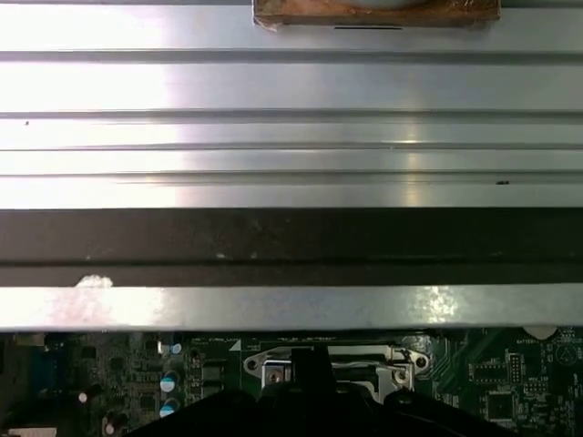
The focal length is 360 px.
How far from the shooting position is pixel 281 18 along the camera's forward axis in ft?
0.748

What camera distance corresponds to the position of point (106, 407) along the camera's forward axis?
19.6cm

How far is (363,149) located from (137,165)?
0.492ft

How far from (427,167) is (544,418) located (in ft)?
0.526

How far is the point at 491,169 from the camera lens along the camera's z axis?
0.799ft

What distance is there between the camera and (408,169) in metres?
0.240

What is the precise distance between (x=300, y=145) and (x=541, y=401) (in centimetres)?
20.8

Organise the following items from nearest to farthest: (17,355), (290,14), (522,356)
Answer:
(17,355) < (522,356) < (290,14)

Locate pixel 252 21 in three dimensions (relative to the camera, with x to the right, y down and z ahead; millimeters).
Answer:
(-24, -131, 234)

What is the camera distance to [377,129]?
0.780 feet

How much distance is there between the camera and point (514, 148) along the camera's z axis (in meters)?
0.246

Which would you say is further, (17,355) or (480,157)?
(480,157)

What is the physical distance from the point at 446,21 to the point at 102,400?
0.310 meters

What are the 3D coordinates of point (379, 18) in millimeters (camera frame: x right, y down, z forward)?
(58, -131, 231)

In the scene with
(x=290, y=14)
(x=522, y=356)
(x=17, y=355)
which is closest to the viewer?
(x=17, y=355)

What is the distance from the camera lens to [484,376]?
0.663ft

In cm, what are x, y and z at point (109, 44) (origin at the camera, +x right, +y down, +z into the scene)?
(-11.7, -11.6, 23.3)

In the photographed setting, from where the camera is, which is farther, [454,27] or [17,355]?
[454,27]

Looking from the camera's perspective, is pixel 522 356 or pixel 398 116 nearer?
pixel 522 356

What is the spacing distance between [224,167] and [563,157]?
0.233 m

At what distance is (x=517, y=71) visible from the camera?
0.240 metres

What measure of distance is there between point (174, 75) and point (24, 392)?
7.82 inches

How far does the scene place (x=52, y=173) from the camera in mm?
234
